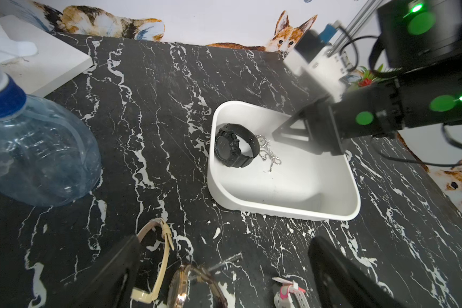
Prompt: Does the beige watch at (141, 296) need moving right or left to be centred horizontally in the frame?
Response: right

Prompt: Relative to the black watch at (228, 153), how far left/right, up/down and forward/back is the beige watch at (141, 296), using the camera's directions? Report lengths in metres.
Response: 0.083 left, 0.120 down, 0.106 back

